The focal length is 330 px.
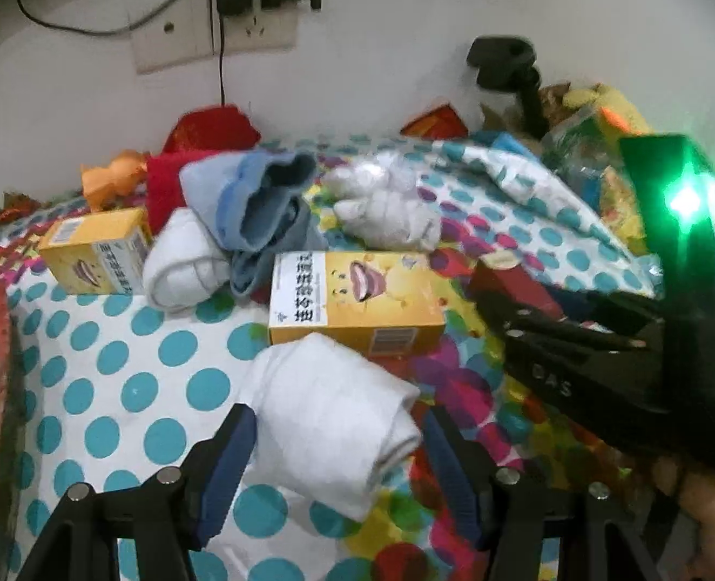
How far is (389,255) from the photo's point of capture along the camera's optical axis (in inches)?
7.23

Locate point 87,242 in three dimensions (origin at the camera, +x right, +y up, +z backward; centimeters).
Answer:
(-16.3, 3.4, -15.1)

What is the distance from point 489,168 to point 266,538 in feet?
1.070

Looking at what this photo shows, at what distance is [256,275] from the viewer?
179mm

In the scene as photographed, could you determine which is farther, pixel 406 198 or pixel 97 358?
pixel 406 198

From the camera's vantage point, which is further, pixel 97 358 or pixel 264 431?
pixel 97 358

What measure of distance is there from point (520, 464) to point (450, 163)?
12.14 inches

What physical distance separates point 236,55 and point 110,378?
312 millimetres

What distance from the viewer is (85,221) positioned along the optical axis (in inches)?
6.43

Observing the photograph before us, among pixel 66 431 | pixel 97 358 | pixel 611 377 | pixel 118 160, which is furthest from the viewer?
pixel 118 160

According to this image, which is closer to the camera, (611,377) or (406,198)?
(611,377)

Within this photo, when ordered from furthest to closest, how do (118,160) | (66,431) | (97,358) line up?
(118,160)
(97,358)
(66,431)

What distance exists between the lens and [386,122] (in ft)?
1.183

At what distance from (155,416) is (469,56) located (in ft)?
1.466

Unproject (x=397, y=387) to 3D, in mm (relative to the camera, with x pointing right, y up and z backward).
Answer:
(14, -34, -114)

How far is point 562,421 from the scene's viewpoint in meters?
0.154

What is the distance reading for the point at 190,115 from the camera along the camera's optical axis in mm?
256

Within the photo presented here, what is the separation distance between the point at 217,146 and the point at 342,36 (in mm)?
173

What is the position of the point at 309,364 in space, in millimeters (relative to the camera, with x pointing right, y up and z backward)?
(-18, -27, -120)

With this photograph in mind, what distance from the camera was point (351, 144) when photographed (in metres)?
0.351

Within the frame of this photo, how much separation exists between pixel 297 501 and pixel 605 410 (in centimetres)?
12.9

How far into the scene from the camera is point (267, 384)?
0.388 ft

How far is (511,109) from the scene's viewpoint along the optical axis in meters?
0.371
